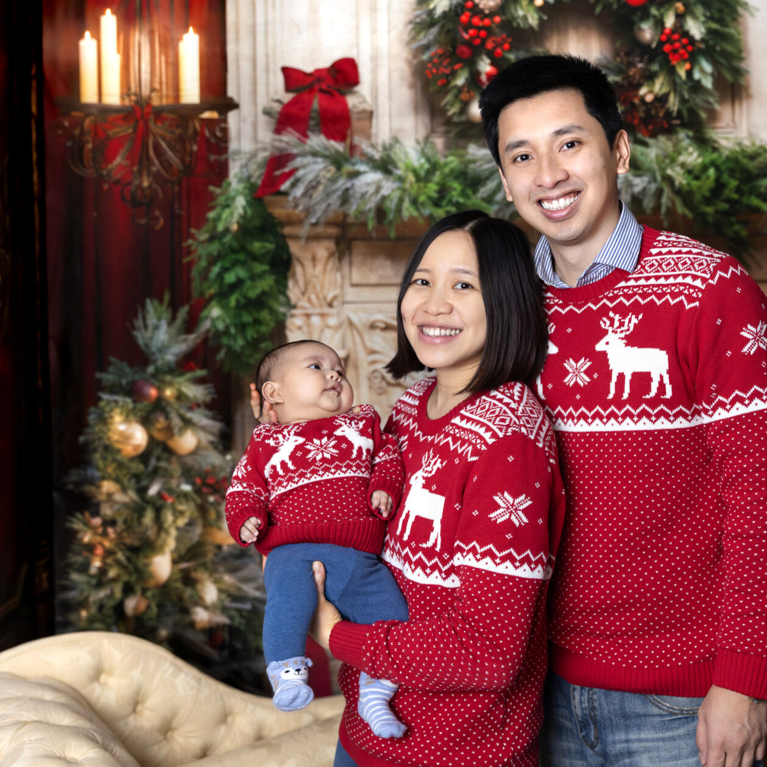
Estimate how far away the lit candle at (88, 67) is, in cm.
359.8
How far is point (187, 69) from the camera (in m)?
3.617
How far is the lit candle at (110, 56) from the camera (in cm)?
359.8
